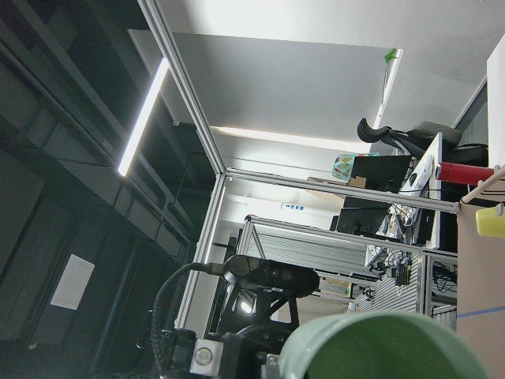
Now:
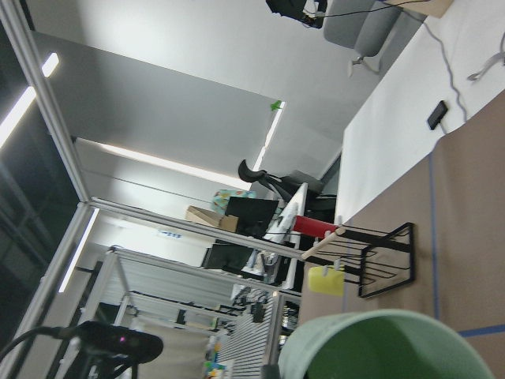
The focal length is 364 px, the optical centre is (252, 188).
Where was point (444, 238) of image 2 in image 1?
out of view
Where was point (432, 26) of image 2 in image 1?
out of view
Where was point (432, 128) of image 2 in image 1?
out of view
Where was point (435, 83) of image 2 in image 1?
out of view
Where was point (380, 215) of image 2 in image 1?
out of view
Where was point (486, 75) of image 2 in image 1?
out of view
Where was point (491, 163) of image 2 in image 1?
out of view
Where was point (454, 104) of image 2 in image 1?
out of view
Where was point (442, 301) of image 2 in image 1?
out of view
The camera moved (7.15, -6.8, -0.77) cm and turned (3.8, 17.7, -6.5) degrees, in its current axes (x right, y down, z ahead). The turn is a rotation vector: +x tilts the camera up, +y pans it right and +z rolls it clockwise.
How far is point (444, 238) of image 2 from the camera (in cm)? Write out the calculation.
Same point in image 1: out of view, so can't triangulate
Depth by eye ≈ 61.6 cm
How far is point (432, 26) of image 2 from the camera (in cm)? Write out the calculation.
Same point in image 1: out of view, so can't triangulate
Depth by eye ≈ 102.5 cm
